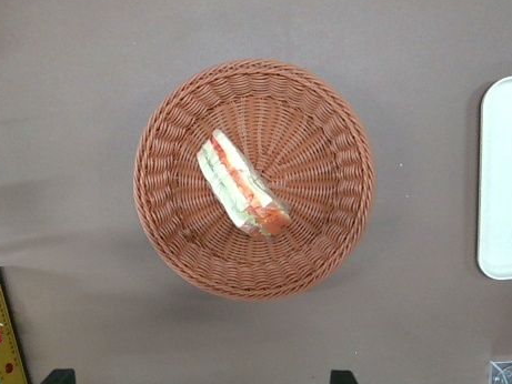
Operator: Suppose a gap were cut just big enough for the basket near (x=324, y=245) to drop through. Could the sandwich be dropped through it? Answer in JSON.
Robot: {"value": "yes"}
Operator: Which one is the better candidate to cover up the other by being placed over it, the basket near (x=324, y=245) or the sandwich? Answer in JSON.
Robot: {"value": "the basket"}
